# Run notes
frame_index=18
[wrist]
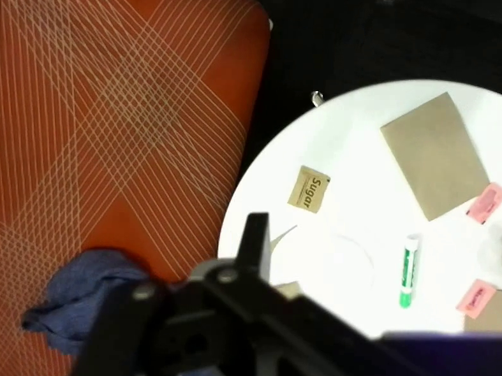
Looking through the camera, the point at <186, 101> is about 94.9 cm away.
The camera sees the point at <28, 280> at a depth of 111.4 cm.
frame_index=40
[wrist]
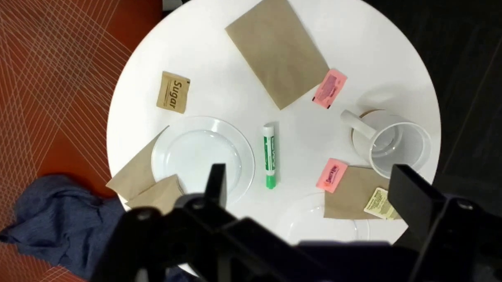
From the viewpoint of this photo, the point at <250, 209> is 58.8 cm away.
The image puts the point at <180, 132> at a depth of 53.7 cm.
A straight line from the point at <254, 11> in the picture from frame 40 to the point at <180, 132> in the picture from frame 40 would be 23.9 cm long.
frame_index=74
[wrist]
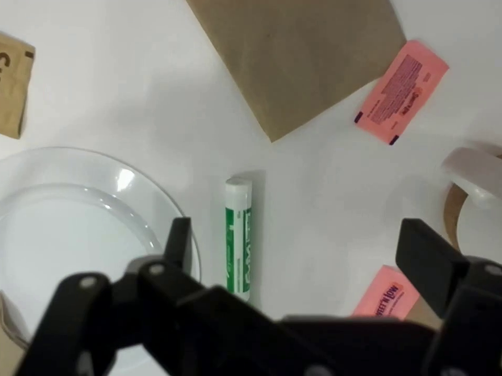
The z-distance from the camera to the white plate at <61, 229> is 26.3 cm.
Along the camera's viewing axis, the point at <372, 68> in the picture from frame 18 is 132.7 cm out.
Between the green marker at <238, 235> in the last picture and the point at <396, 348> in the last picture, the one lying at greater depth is the green marker at <238, 235> in the last picture.
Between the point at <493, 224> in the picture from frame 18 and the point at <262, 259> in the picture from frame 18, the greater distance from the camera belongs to the point at <493, 224> in the picture from frame 18.
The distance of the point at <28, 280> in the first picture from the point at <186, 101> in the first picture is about 55.1 cm.
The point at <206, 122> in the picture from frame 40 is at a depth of 53.2 cm.
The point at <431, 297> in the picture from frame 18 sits 72.6 cm from the camera.
